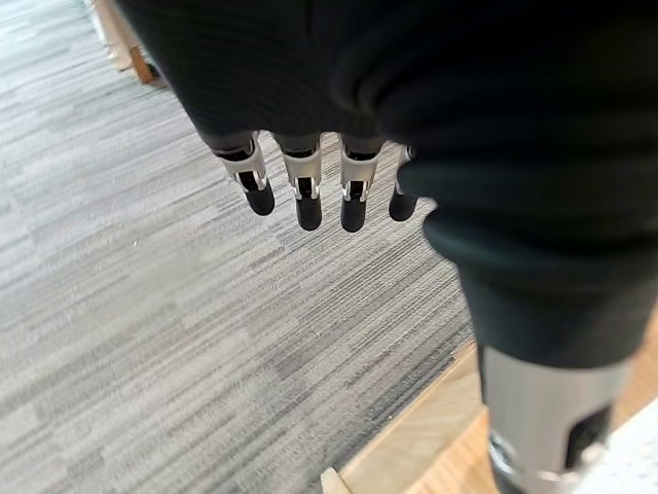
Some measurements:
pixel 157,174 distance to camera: 78 cm
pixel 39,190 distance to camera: 75 cm
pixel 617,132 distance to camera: 4 cm
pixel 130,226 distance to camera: 71 cm
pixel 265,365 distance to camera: 59 cm
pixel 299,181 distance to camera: 16 cm
